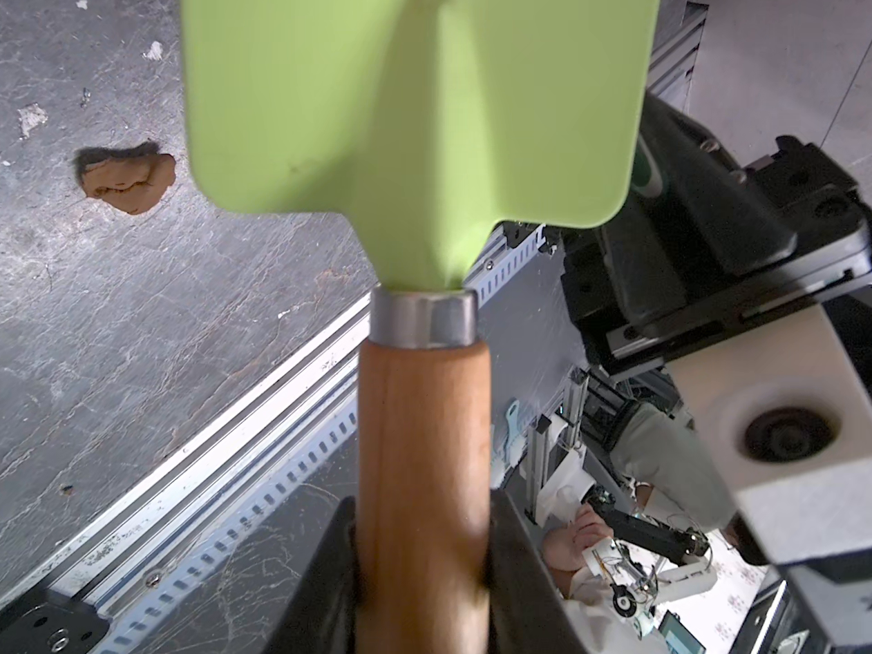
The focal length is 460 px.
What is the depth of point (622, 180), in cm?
7.7
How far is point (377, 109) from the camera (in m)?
0.07
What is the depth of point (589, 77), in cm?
7.3
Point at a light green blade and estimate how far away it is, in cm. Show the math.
Position in the image: (416, 13)
Opposite edges: (184, 77), (645, 77)
Size in pixels = 645 - 184 = 461 px
Physical size ≈ 6.8 cm
Depth = focal length × physical size / size in pixels = 460 × 6.8 / 461 = 6.8 cm
